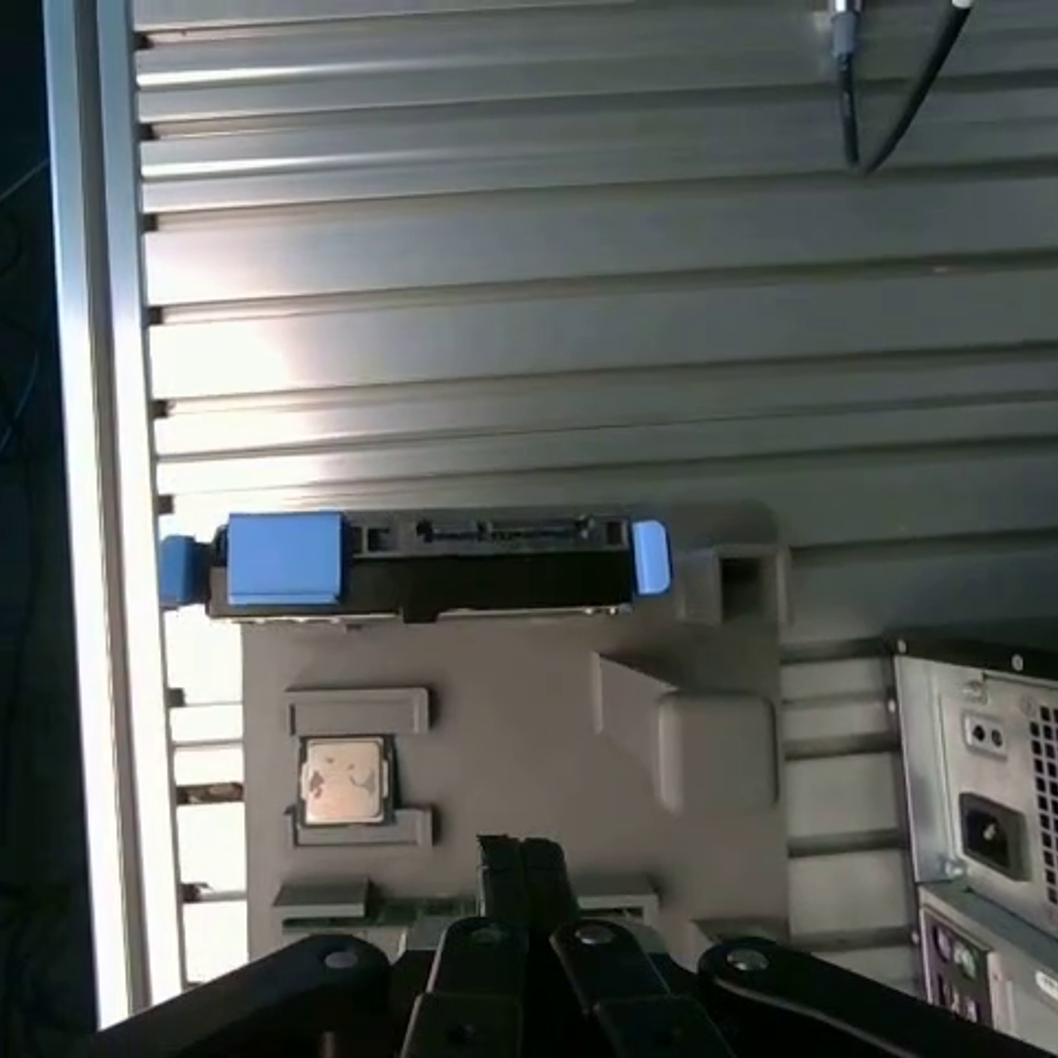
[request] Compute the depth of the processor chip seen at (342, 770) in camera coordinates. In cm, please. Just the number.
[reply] 34.1
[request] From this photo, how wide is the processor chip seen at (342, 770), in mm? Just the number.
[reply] 34
